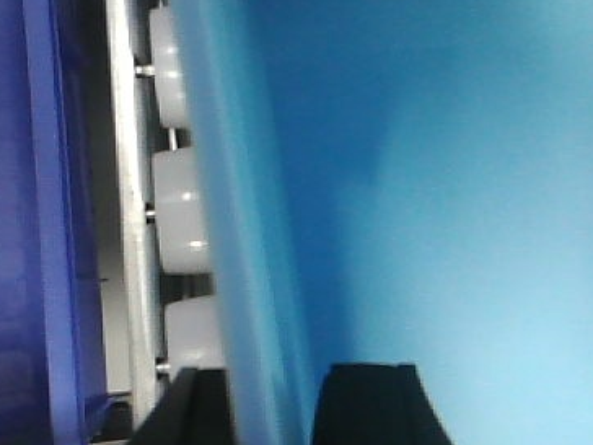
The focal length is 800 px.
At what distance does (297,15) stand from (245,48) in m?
0.017

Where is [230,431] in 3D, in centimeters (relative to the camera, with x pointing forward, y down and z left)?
(9.4, 2.4, 0.8)

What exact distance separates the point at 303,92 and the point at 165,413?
13.1 cm

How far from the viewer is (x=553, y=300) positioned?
0.204 metres

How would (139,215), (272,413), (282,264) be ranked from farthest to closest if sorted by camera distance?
(139,215) > (282,264) > (272,413)

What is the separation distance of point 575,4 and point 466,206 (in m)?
0.059

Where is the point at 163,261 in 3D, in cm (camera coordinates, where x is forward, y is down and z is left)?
(26.7, 1.3, 4.4)

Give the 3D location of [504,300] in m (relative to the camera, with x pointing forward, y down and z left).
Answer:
(0.205, 0.020, -0.052)

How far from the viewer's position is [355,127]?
0.694 feet

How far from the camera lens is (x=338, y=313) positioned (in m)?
0.207

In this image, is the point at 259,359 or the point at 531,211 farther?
the point at 531,211

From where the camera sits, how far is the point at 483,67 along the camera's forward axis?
0.677 feet

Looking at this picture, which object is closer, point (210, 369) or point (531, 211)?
point (210, 369)

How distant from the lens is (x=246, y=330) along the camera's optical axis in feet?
0.335

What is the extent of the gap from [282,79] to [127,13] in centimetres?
8.9

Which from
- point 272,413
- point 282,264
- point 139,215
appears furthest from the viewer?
point 139,215

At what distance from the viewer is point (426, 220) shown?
0.206 meters

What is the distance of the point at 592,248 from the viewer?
8.02 inches

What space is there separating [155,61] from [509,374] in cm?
15.4

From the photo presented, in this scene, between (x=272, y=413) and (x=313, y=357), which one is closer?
(x=272, y=413)

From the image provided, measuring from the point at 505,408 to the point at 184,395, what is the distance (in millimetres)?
126

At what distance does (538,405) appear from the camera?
20.6cm

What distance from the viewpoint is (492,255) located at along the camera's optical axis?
20.4 cm
